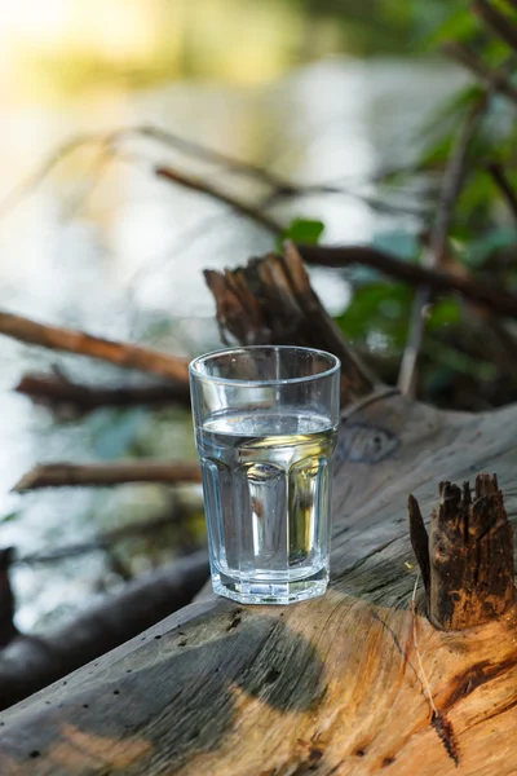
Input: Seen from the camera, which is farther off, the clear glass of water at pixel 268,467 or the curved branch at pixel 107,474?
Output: the curved branch
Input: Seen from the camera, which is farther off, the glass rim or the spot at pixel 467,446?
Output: the spot at pixel 467,446
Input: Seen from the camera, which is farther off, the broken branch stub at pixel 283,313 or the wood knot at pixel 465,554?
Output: the broken branch stub
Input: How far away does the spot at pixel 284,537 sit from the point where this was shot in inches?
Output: ~29.9 inches
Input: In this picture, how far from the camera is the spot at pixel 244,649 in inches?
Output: ~27.8 inches
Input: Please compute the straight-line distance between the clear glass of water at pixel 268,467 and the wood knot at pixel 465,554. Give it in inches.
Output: ~4.9 inches
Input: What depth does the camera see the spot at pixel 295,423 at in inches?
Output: ~30.2 inches
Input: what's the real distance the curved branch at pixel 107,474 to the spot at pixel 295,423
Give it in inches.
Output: ~17.9 inches
